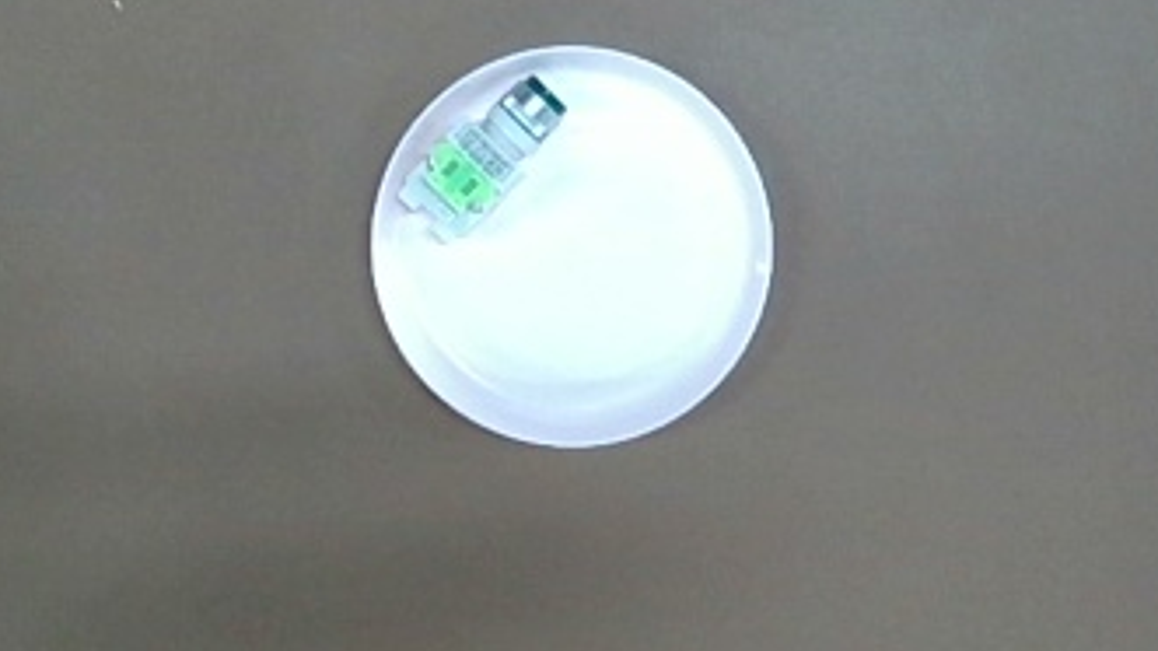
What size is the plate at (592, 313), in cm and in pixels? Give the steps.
True span ≈ 18.5 cm
Opposite edges: (572, 47), (572, 446)
Span in the image = 446 - 47 = 399 px
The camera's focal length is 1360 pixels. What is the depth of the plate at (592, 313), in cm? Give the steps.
Distance from the camera = focal length × true span / span in the image = 1360 × 18.5 / 399 = 63.1 cm
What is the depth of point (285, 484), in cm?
64.4
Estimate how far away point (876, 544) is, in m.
0.653
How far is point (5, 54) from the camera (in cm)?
62.7
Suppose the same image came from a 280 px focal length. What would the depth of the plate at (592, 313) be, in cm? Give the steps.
Distance from the camera = focal length × true span / span in the image = 280 × 18.5 / 399 = 13.0 cm
